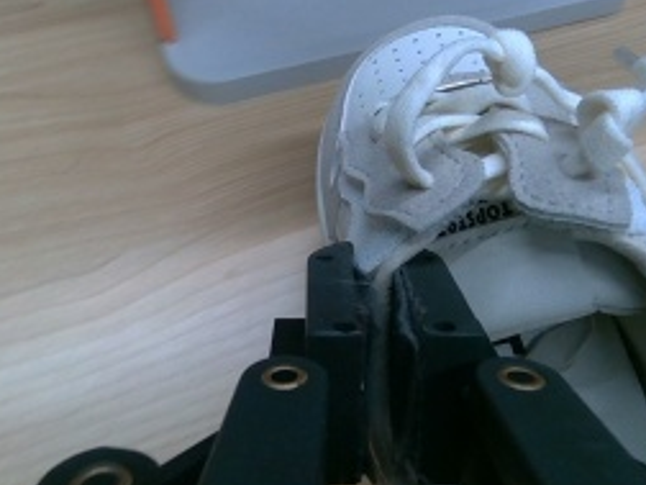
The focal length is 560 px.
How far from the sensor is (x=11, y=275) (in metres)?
0.193

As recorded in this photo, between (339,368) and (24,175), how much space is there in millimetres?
186

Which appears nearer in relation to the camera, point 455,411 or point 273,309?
point 455,411

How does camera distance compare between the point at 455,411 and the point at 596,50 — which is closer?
the point at 455,411

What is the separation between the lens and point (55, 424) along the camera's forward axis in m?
0.168

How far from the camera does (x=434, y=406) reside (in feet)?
0.259

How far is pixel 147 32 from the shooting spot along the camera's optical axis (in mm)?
262

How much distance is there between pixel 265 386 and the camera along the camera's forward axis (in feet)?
0.233

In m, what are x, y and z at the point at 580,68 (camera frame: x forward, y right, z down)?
(0.264, 0.121, -0.082)

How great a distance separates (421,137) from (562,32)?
0.210 m

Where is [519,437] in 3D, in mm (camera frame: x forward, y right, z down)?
(61, 22, 22)

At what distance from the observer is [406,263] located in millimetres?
106

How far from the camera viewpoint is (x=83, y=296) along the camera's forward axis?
0.626ft

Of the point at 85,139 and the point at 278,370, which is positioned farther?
the point at 85,139

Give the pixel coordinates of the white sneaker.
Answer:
[529,229]

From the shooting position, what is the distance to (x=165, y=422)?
6.71 inches

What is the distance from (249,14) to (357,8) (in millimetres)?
51

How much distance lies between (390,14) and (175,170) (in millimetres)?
127
